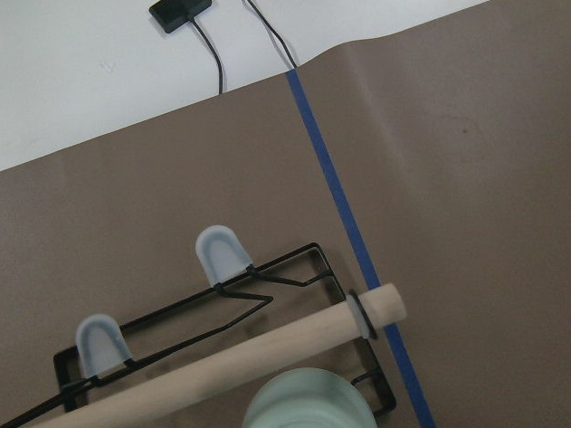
Question: Tell me if point 409,25 is nearer to the camera than 310 mm.
Answer: No.

Question: Estimate how far from the lens point 5,232 is. Roughly is fine. Tell me briefly.
Answer: Point 5,232 has a depth from the camera of 384 mm.

Question: i need the depth for point 146,135
Roughly is fine. Tell me briefly.
Answer: From the lens, point 146,135 is about 395 mm away.

Question: camera to point 429,242 distance pls
Roughly is fine. Tell me briefly.
Answer: The camera sees point 429,242 at a depth of 335 mm.

Question: How far from point 124,194 is point 368,233? Roughly is fine. Tell me briefly.
Answer: The distance of point 368,233 from point 124,194 is about 220 mm.

